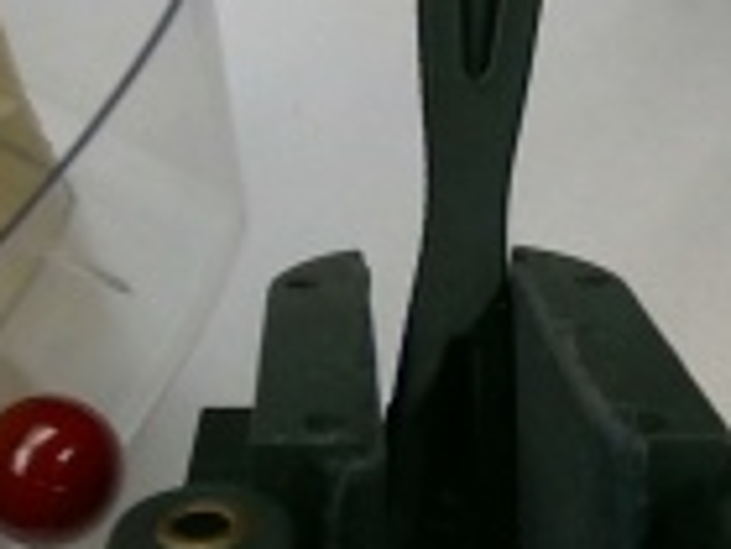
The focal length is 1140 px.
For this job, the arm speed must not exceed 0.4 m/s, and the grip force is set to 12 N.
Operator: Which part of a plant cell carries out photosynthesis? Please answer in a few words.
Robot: The chloroplast
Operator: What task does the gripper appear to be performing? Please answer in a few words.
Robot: Grasping a long, dark object
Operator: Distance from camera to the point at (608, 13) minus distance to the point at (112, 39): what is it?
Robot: Approximately 19.0 centimetres.
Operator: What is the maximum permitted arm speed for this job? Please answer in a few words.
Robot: 0.4 m/s
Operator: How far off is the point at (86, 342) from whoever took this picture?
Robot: Approximately 14.1 centimetres.
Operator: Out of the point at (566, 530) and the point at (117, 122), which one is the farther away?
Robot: The point at (117, 122).
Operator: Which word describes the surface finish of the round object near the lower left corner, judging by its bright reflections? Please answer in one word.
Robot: Glossy
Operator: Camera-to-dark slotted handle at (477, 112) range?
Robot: Approximately 9.4 centimetres.
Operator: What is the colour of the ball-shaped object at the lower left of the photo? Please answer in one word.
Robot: Red
